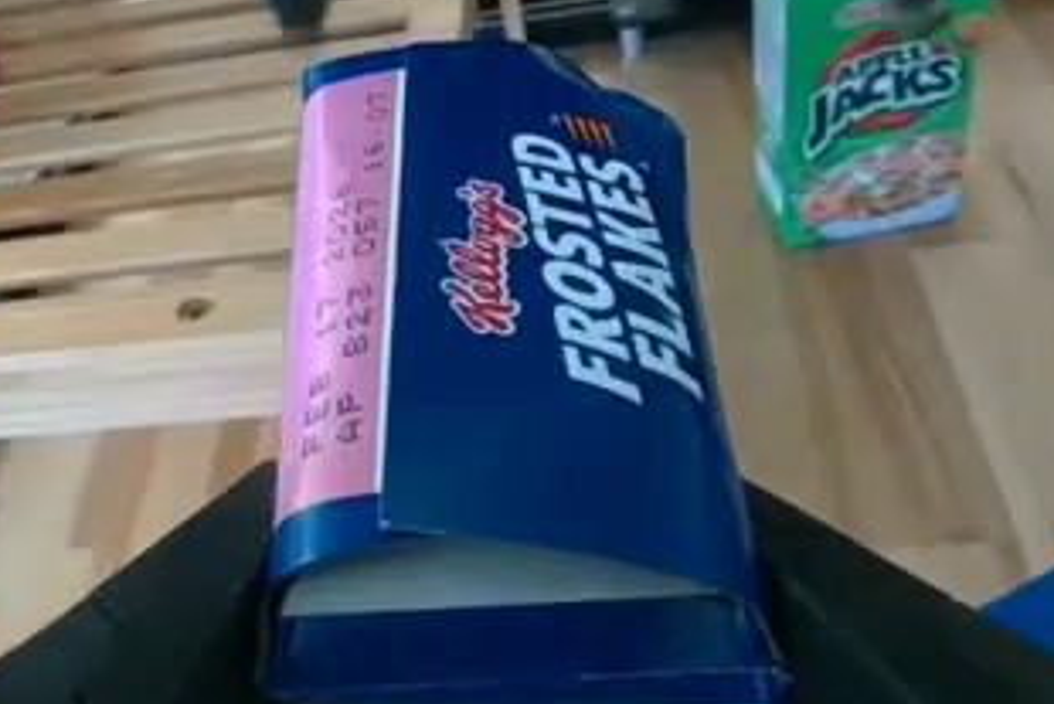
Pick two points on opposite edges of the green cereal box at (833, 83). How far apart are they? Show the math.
Actual span ≈ 7.8 cm
Endpoints: (756, 83), (970, 83)
Span in the image = 970 - 756 = 214 px
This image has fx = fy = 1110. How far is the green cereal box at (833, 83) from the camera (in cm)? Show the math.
Depth = focal length · actual span / span in the image = 1110 · 7.8 / 214 = 40.5 cm
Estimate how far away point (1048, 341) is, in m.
0.401
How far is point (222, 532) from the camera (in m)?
0.086
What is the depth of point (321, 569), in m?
0.079
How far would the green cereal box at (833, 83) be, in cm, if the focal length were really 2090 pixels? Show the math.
Depth = focal length · actual span / span in the image = 2090 · 7.8 / 214 = 76.2 cm
